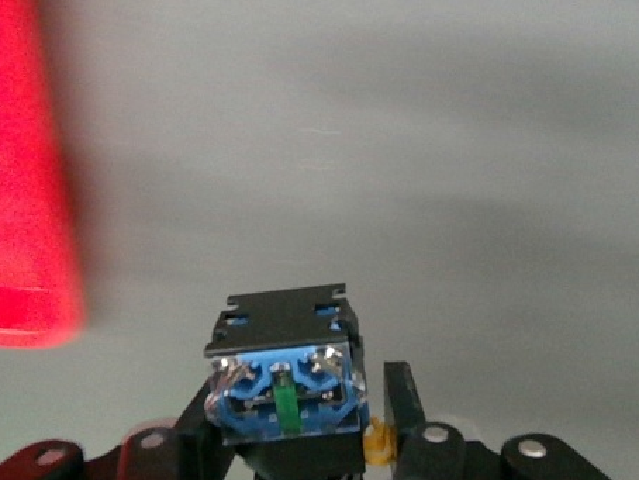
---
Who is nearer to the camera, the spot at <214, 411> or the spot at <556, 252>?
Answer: The spot at <214, 411>, it seems.
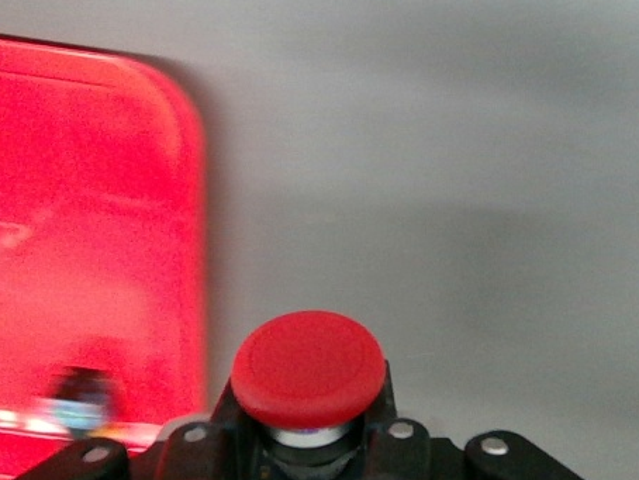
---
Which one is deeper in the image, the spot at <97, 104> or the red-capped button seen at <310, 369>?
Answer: The spot at <97, 104> is the more distant one.
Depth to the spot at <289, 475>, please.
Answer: That's 139 mm.
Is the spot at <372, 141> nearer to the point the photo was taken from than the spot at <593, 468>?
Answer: Yes
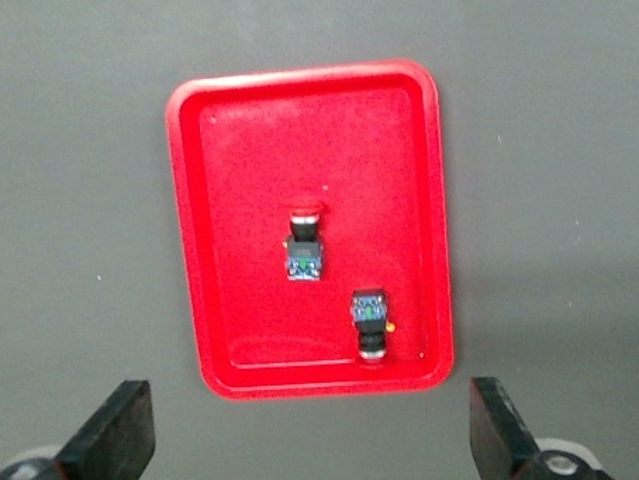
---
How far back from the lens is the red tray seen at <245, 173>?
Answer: It's 566 mm away.
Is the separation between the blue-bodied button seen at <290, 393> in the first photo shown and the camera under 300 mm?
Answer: Yes
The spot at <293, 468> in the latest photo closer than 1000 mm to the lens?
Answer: Yes
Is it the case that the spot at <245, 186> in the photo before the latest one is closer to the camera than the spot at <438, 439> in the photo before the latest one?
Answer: No
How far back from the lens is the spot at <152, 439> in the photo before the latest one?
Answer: 406 mm or so.
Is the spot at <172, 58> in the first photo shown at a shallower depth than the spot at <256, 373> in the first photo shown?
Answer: No
